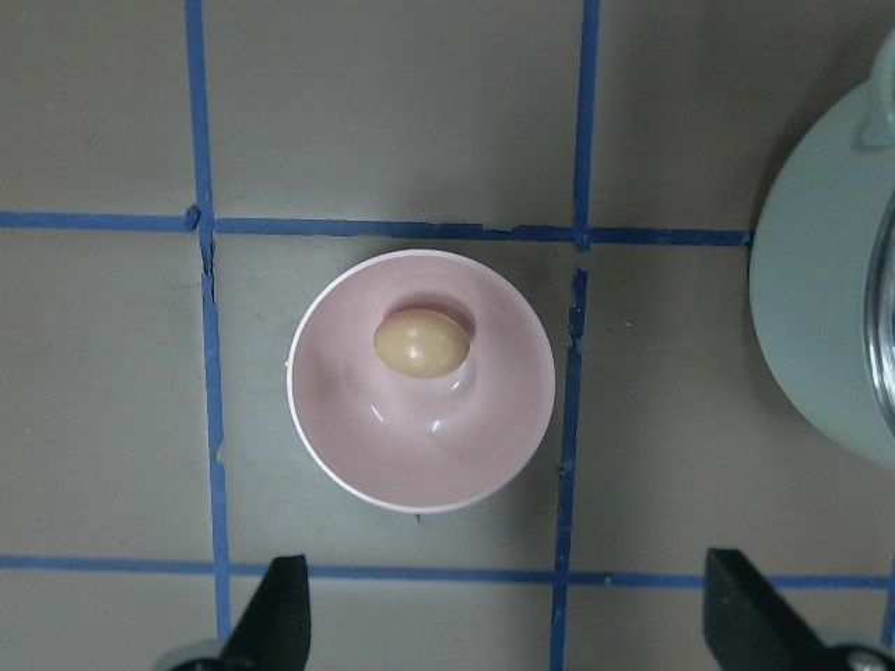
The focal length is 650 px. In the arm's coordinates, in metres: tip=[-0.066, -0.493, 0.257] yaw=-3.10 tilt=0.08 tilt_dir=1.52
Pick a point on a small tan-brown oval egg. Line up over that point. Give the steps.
Small tan-brown oval egg: pixel (421, 343)
Spot straight below the gripper: (473, 352)
Gap right in the image ≈ -0.033 m
Gap up in the image ≈ 0.012 m
Image right, in the arm's axes = (cos(yaw), sin(yaw)) = (cos(-3.10), sin(-3.10)) = (-0.999, -0.042)
Image up, in the arm's axes = (-sin(yaw), cos(yaw)) = (0.042, -0.999)
Move = gap right × image right + gap up × image up = -0.033 × (-0.999, -0.042) + 0.012 × (0.042, -0.999) = (0.033, -0.011) m
Goal = tip + move = (-0.066, -0.493) + (0.033, -0.011) = (-0.033, -0.504) m
Distance to move = √(0.033² + (-0.011)²) = 0.035 m
Already lined up (within 0.02 m)? 0.035 ≥ 0.02, so no
